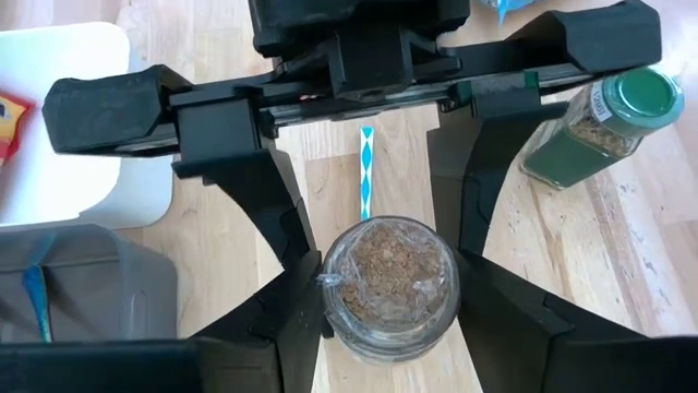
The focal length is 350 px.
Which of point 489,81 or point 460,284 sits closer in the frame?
point 460,284

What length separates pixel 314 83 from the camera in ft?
0.383

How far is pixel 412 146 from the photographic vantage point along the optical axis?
318 mm

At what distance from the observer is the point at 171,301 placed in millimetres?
276

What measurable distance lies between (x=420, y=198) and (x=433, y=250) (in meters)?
0.207

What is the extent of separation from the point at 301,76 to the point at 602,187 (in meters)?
0.302

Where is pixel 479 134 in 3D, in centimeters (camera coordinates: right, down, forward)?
(4.1, -2.1, 11.3)

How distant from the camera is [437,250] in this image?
4.01 inches

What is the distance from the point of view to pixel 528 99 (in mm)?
112

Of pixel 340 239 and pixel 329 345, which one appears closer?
pixel 340 239

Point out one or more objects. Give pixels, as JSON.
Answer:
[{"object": "clear spice jar", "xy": [387, 286]}]

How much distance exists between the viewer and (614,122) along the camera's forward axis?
217 millimetres

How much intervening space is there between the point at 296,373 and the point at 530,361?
4.5 cm

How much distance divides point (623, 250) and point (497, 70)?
25.5cm

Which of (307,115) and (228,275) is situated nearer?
(307,115)

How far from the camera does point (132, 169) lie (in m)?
0.235

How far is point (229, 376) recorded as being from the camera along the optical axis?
0.043 m

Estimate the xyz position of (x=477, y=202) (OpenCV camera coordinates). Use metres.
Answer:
(0.045, 0.001, 0.128)
